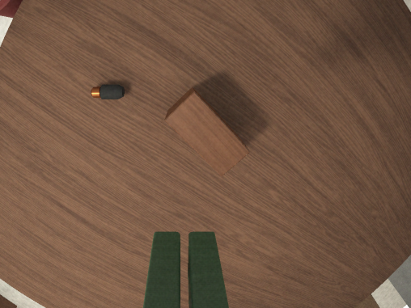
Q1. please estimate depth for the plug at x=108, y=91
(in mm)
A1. I'd say 261 millimetres.

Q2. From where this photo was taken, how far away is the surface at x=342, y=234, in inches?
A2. Roughly 15.9 inches from the viewpoint.

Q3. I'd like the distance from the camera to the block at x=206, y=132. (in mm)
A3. Roughly 245 millimetres.

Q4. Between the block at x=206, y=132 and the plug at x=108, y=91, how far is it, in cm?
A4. Best guess: 12.8 centimetres.

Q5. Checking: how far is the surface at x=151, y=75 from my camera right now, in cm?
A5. About 27.7 centimetres.

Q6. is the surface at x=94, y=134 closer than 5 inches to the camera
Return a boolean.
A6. False

